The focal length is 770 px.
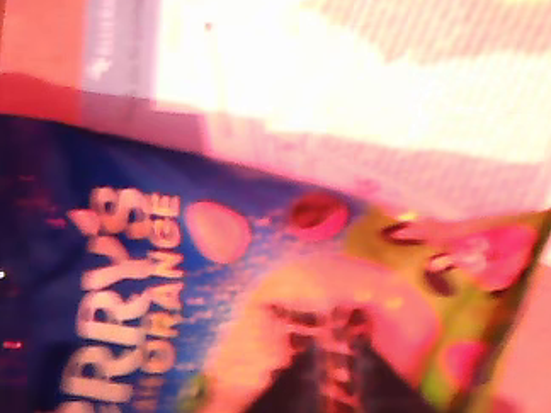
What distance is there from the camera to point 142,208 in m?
0.20

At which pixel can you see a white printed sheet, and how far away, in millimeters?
[487,87], 196 millimeters

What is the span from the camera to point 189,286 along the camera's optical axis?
193 millimetres

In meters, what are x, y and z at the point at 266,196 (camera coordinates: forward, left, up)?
(0.193, 0.002, 0.003)

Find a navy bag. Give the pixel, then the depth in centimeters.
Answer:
(63, 361), 20.0 centimeters

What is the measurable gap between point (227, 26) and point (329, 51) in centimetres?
2.8

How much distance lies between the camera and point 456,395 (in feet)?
0.61

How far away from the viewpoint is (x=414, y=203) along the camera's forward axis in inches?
7.94

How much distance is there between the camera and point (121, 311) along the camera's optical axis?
197 mm

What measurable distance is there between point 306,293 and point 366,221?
0.075 ft

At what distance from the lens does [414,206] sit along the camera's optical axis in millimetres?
202

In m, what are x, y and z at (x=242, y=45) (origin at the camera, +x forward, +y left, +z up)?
(0.206, 0.009, 0.043)

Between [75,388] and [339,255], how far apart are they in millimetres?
76

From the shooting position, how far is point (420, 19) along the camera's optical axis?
19.8 centimetres

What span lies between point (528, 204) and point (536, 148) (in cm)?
1.5

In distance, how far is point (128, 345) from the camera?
19.7 cm
